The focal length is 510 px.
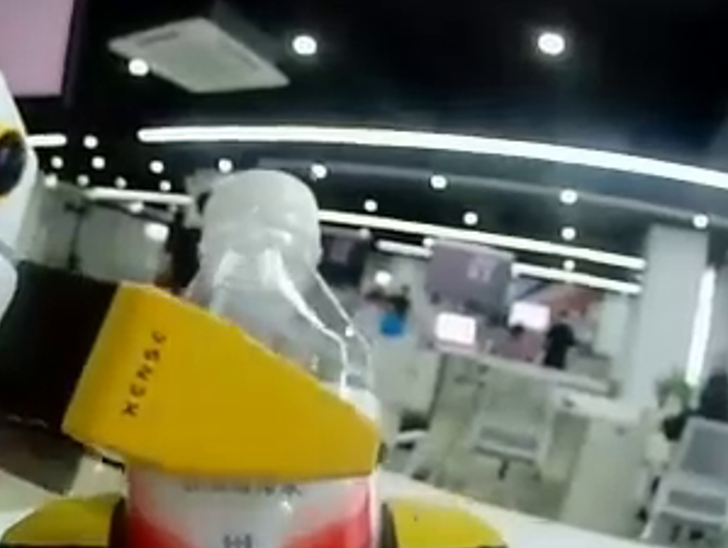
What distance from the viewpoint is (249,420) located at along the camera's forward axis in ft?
0.242

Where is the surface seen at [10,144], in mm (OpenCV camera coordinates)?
(-107, -42, 130)

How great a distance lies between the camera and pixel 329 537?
8.2 centimetres

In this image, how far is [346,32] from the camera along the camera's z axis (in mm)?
3327

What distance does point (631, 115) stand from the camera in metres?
3.533

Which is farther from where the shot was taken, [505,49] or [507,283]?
[507,283]

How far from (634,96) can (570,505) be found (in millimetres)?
2770

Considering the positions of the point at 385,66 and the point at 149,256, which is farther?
the point at 149,256

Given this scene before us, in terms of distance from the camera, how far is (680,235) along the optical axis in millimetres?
5041

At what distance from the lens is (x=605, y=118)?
3.695 metres

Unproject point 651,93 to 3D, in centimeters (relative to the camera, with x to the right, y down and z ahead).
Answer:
(214.2, -125.3, 316.8)

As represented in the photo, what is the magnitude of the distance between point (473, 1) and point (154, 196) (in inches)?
140.81

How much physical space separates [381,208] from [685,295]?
3.618 m

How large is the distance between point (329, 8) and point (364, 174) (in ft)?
8.944

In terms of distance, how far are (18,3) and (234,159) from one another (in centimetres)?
501.9

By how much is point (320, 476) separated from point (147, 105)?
5466mm

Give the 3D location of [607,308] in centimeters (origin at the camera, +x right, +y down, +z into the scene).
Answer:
(273.1, 36.1, 529.5)

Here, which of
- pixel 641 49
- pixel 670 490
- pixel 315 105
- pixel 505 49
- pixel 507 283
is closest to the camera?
pixel 670 490

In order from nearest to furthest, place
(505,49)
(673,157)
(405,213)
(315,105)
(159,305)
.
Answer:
(159,305)
(505,49)
(673,157)
(315,105)
(405,213)

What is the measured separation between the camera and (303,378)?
78 millimetres

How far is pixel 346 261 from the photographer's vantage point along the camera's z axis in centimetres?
366.3

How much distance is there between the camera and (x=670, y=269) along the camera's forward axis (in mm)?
5029

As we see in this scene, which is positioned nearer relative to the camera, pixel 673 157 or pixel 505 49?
pixel 505 49
